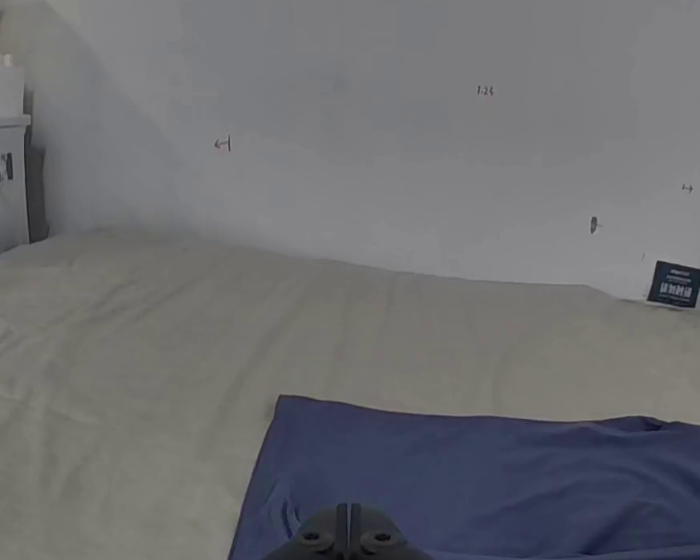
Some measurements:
Depth to the dark blue card at <675, 282>, please. Answer in cm.
Answer: Its depth is about 107.2 centimetres.
What's the z-distance of point <575, 319> from the camera in cm?
Answer: The depth is 84.1 centimetres.
The dark blue card at <675, 282> to point <601, 228>, how far in cm?
Answer: ~29.5 centimetres
Which is at less depth: point <634, 345> or point <287, 186>?
Answer: The nearer one is point <634, 345>.
Need depth of point <594, 458> from the camera. Answer in cm.
Answer: Depth: 40.4 centimetres.
From this vantage point, how far off is point <601, 228> in cm?
Answer: I'd estimate 106.6 centimetres.
